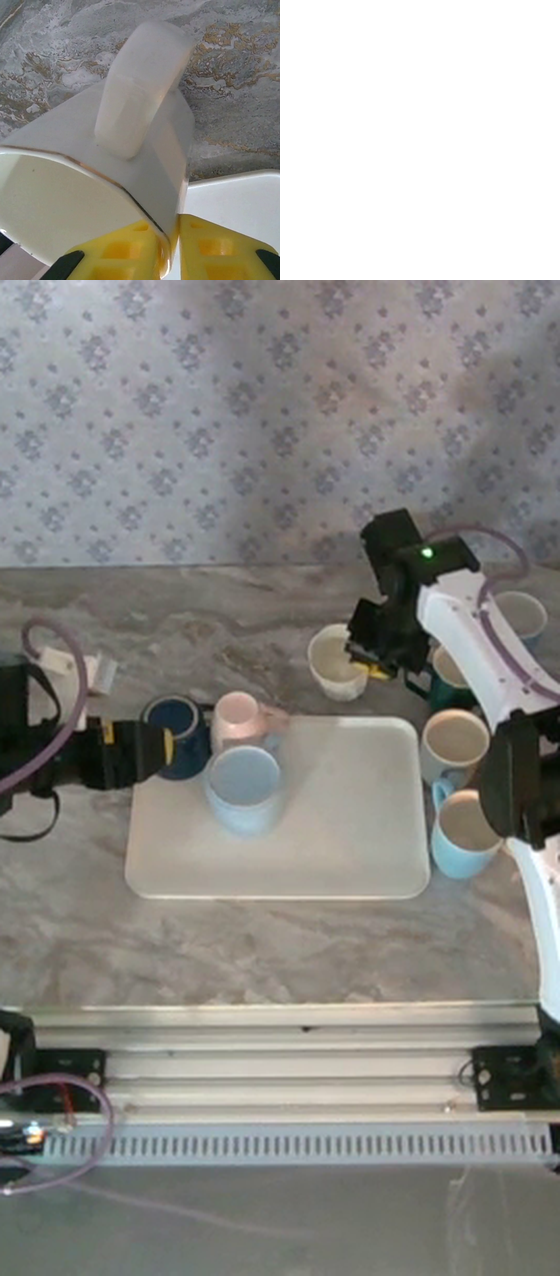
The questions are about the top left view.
Question: Estimate the sideways and vertical offset of the white mug at (56,141) from the gripper's line of sight. Tell me briefly.
Answer: Roughly 35 mm to the left and 42 mm up.

